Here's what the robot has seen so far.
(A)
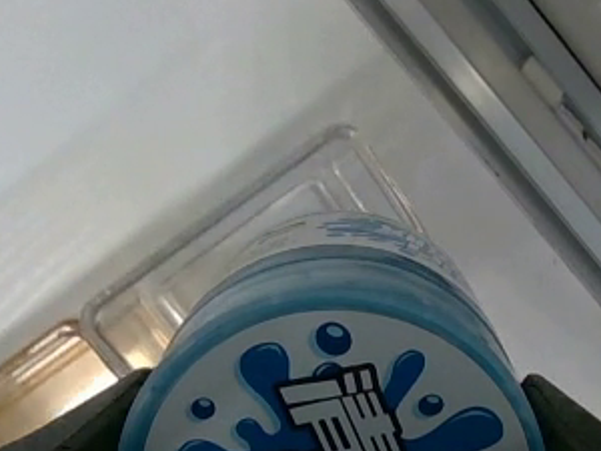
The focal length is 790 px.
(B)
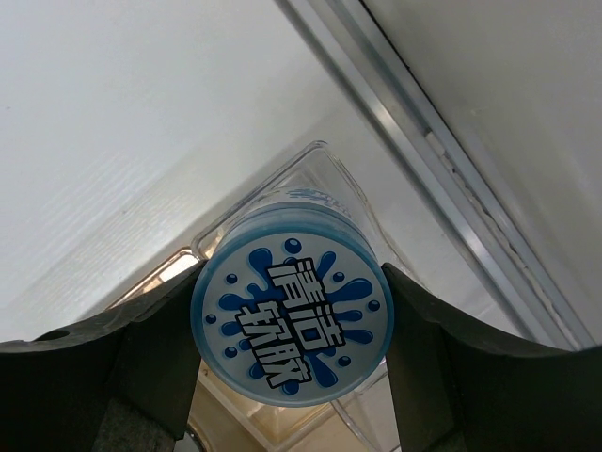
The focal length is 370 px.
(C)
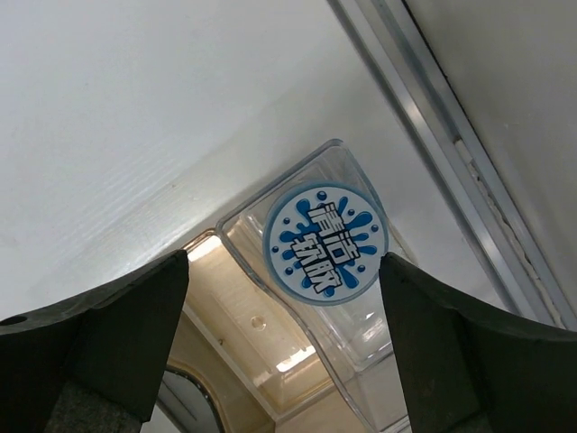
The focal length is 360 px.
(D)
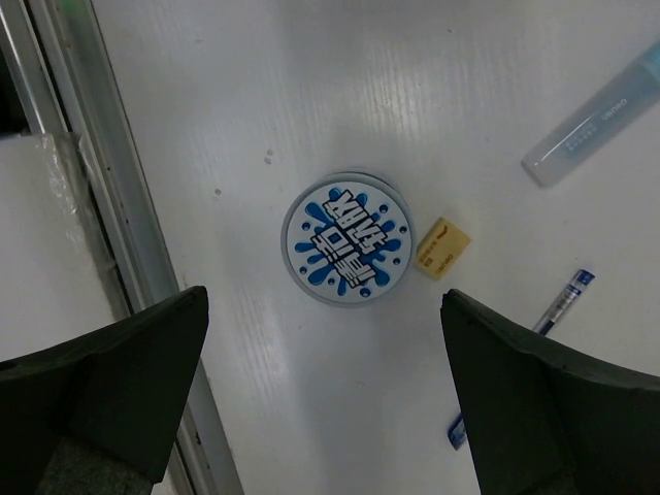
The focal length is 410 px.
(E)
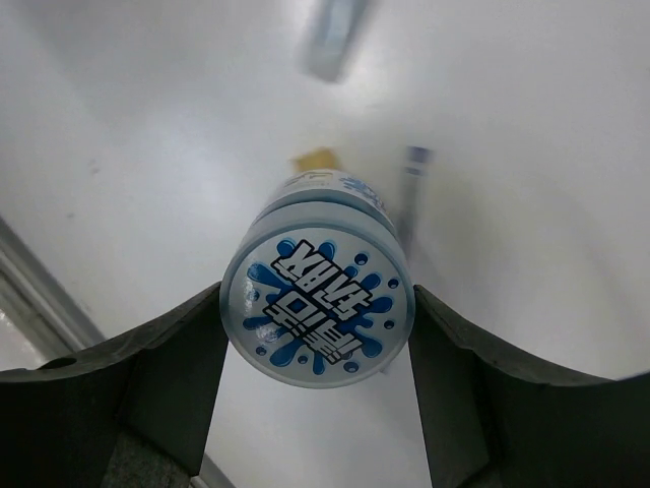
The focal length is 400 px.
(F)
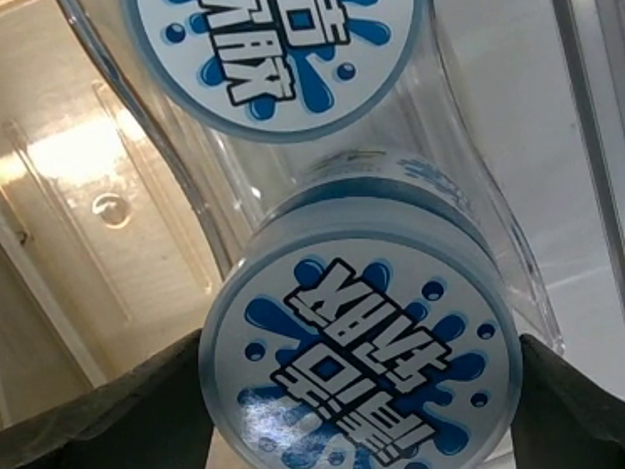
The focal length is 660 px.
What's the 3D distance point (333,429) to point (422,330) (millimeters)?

Around 28 millimeters.

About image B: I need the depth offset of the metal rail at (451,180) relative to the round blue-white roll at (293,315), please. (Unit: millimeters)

Around 181 millimeters.

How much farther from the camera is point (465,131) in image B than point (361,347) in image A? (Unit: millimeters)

176 millimeters.

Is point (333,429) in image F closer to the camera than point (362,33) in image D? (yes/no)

Yes.

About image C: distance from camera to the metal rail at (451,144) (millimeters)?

Around 288 millimeters.

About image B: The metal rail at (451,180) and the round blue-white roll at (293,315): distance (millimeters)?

Around 226 millimeters.

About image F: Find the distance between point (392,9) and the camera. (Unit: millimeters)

Around 144 millimeters.

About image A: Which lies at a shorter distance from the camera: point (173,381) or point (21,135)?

Point (173,381).

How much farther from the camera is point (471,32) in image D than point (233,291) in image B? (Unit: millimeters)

112 millimeters.

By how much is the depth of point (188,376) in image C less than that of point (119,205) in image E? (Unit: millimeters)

46 millimeters.

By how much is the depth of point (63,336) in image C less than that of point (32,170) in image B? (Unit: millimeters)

151 millimeters.

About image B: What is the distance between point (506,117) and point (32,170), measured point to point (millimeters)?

Around 308 millimeters.

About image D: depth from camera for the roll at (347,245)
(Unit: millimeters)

Around 189 millimeters.

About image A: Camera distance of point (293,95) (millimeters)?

Around 253 millimeters.

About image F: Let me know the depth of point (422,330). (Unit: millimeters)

Around 122 millimeters.

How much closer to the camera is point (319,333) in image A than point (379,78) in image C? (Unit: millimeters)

134 millimeters.

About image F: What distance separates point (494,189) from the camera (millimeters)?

Around 233 millimeters.

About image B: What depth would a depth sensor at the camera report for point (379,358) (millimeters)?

Around 120 millimeters.

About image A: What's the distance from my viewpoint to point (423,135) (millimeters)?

Around 254 millimeters.

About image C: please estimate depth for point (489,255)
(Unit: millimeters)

Around 273 millimeters.

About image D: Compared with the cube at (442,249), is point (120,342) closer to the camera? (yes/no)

Yes.

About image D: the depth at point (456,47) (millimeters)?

Around 226 millimeters.

